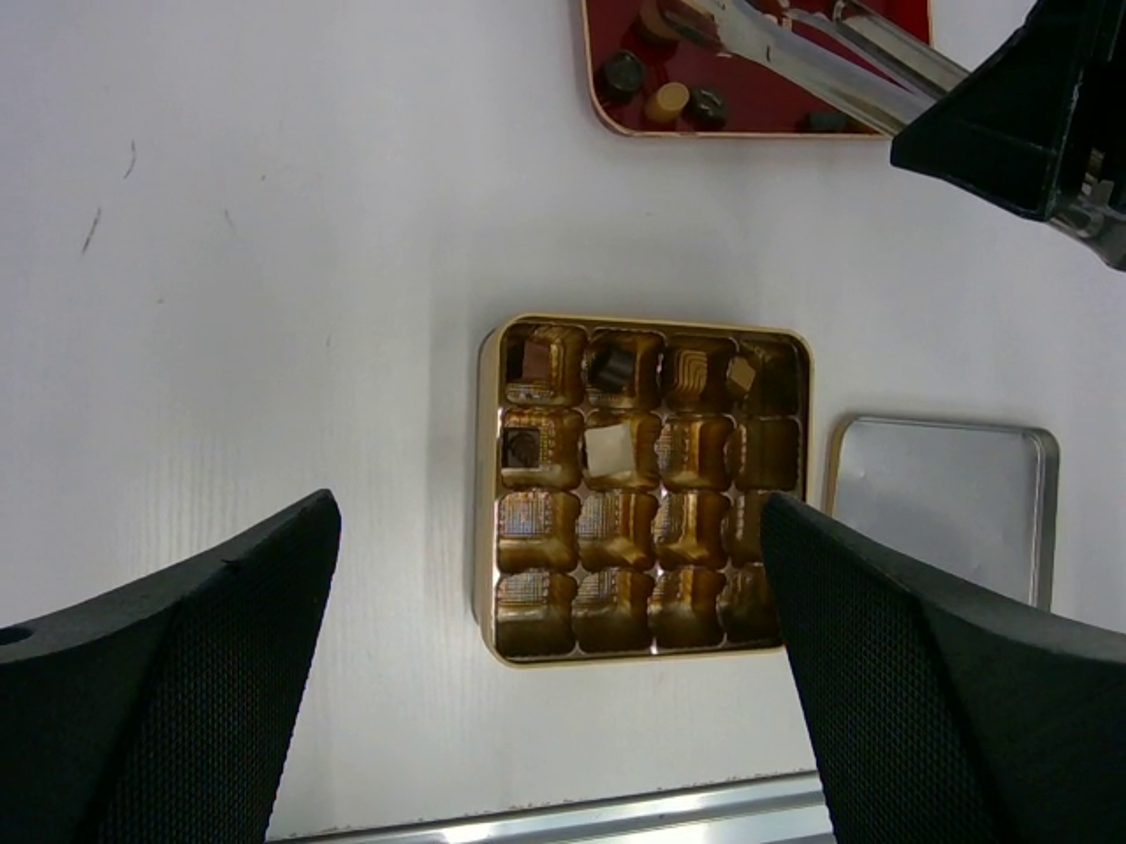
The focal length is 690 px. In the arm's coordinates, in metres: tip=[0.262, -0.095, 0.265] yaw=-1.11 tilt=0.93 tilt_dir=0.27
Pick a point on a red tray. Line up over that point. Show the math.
Red tray: at (767, 104)
Where the gripper would land: (446, 470)
Error right in the picture ≈ 0.199 m
Error up in the picture ≈ 0.230 m
Picture right, in the arm's axes = (cos(yaw), sin(yaw)) = (cos(-1.11), sin(-1.11)) = (0.445, -0.896)
Picture up, in the arm's axes = (-sin(yaw), cos(yaw)) = (0.896, 0.445)
Move = error right × picture right + error up × picture up = 0.199 × (0.445, -0.896) + 0.230 × (0.896, 0.445) = (0.295, -0.076) m
Target = tip + move = (0.262, -0.095) + (0.295, -0.076) = (0.557, -0.171) m
Length of the move = √(0.295² + (-0.076)²) = 0.305 m
Lined up before the move (within 0.02 m)? 0.305 ≥ 0.02, so no
